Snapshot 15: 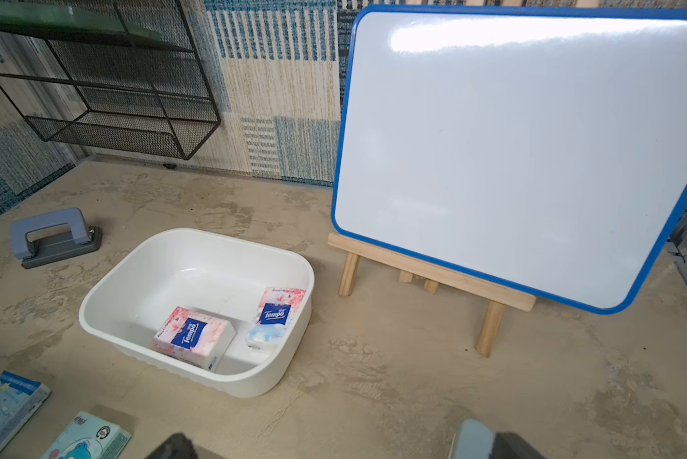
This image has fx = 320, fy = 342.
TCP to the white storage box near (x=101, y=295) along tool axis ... 25.7 cm.
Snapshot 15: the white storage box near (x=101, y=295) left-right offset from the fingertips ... Left: 28.6 cm.
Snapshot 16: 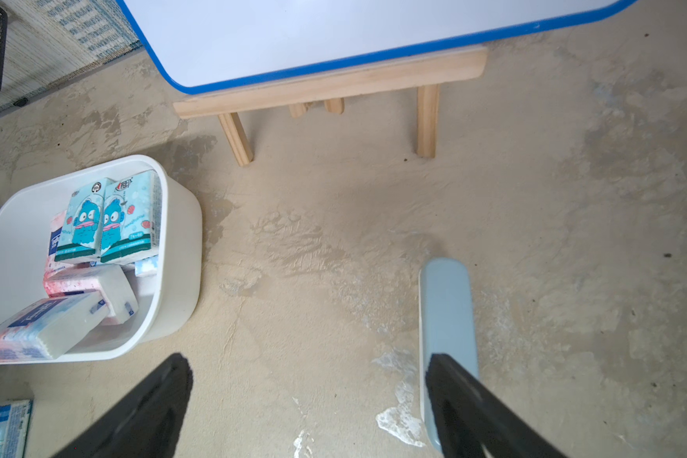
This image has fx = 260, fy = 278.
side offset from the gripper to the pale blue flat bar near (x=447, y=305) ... Right: 8.8 cm.
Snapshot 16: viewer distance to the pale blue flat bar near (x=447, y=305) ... 16.7 cm.
